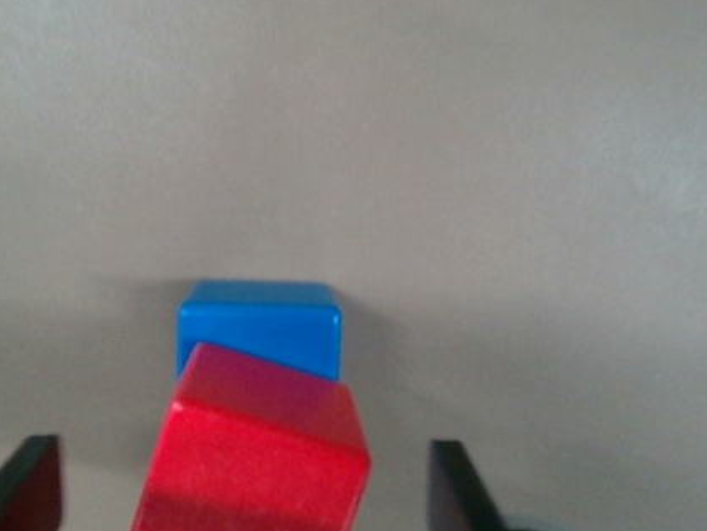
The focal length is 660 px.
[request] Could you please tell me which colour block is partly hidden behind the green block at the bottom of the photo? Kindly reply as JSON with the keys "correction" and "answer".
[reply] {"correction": "The block at the bottom is red, not green.", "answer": "blue"}
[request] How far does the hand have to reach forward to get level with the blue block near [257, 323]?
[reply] 3.8 centimetres
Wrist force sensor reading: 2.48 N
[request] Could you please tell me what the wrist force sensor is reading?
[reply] The wrist force sensor is reading 2.48 N.
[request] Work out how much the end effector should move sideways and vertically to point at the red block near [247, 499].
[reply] left by 0.0 centimetres / down by 0.3 centimetres
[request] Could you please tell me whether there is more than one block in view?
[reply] Yes, there is more than one block in view.
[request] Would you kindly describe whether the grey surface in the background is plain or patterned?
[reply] Plain, with no bold pattern
